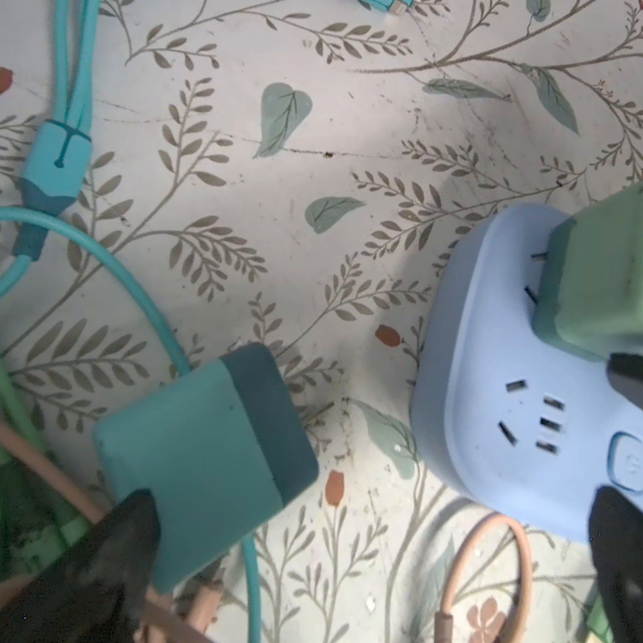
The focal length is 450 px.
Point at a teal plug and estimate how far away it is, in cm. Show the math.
Location: (210, 443)
Opposite edges: (171, 383), (245, 536)
Apparent size = √((245 - 171)² + (536 - 383)²) = 170 px
Physical size ≈ 4.0 cm
Depth = focal length · physical size / apparent size = 450 · 4.0 / 170 = 10.6 cm
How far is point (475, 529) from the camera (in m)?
0.157
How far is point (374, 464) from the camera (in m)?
0.152
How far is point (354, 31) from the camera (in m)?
0.189
